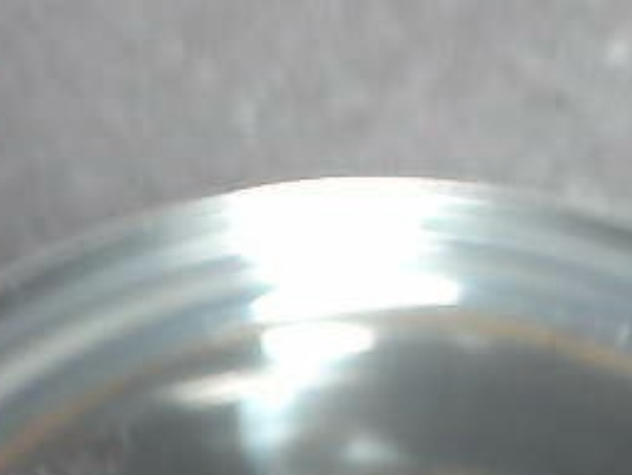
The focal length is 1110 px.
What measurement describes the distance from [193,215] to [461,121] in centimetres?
22.2

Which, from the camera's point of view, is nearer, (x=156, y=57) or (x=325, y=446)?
(x=325, y=446)

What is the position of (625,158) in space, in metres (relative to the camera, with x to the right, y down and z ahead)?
(0.117, -0.030, 0.418)

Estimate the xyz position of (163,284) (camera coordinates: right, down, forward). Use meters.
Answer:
(-0.029, 0.009, 0.217)

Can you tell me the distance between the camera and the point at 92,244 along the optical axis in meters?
0.222

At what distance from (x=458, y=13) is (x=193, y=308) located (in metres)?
0.278

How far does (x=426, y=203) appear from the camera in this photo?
0.228 m

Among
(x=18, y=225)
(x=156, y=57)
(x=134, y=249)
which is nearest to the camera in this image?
(x=134, y=249)

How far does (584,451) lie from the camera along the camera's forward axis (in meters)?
0.223

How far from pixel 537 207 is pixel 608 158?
203mm

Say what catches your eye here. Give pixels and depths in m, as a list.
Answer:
- lid [350, 311]: 0.223 m

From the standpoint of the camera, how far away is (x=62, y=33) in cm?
45.2

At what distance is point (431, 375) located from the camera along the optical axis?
225 mm

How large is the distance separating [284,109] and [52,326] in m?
0.231

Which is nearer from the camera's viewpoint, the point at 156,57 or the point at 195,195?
the point at 195,195

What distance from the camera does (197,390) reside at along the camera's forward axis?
22.0 centimetres

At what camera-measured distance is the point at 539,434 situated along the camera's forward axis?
22.5cm

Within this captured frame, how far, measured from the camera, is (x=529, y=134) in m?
0.425
